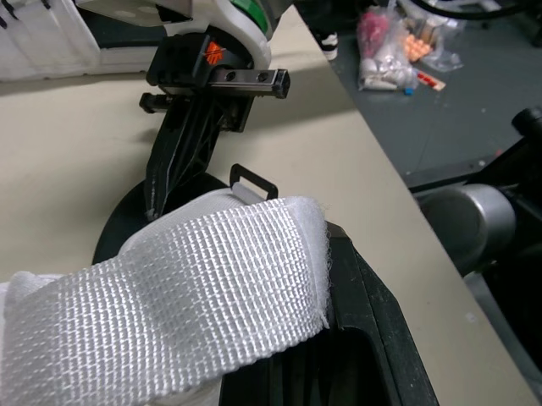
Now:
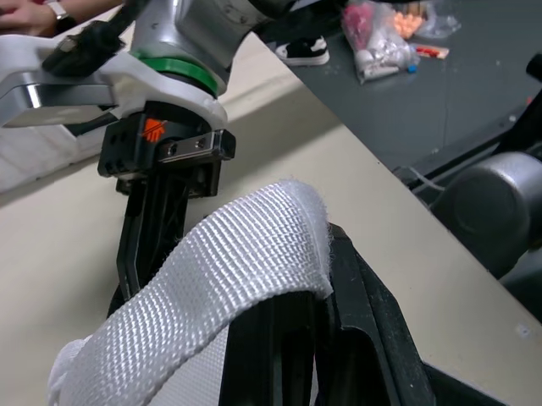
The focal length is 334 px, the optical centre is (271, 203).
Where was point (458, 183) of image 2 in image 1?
[435, 199]
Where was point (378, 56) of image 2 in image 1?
[381, 69]
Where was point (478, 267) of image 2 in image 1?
[448, 262]
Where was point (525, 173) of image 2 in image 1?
[493, 206]
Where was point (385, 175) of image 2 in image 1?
[388, 169]
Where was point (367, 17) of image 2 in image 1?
[382, 29]
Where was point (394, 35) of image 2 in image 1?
[401, 54]
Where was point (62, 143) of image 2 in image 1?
[84, 50]
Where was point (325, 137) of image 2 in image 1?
[342, 121]
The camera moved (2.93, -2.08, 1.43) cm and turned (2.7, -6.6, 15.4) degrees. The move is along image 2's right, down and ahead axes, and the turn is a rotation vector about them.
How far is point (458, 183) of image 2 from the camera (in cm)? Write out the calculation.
In image 1: (435, 199)
Lens distortion: small
With the camera's turn undone = (435, 199) rotated by (-2.7, 6.6, -15.4) degrees = (479, 163)
Parallax in x = 479 - 458 = 21 px
Pixels from centre = 479 - 271 = 208 px
Depth = (focal length * move right - pixels from centre * move ahead) / parallax = (334 * 2.93 - 208 * 1.43) / 21 = (978.62 - 297.44) / 21 = 681.18 / 21 = 32.4 cm
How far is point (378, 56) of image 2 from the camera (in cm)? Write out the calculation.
In image 1: (381, 69)
Lens distortion: small
With the camera's turn undone = (381, 69) rotated by (-2.7, 6.6, -15.4) degrees = (383, 52)
Parallax in x = 383 - 378 = 5 px, too small to triangulate
Estimated depth ≈ 131.4 cm
